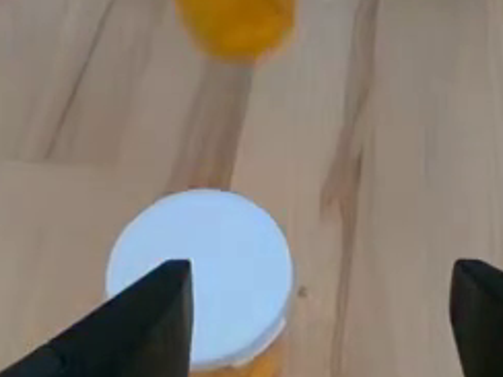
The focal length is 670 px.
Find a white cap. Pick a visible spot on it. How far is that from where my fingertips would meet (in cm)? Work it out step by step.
Where the fingertips would meet: pixel (321, 285), depth ≈ 10.9 cm
White cap: pixel (205, 227), depth ≈ 16.6 cm
Forward = object depth − fingertip depth = 16.6 − 10.9 = 5.7 cm
Right of the fingertips ≈ -2.3 cm
Down from the fingertips ≈ -0.5 cm
Straight-line distance = √(forward² + right² + down²) = √(5.7² + (-2.3)² + (-0.5)²) = 6.2 cm
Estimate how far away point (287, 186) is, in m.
0.246
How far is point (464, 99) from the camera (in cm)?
26.2
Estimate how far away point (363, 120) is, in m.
0.260
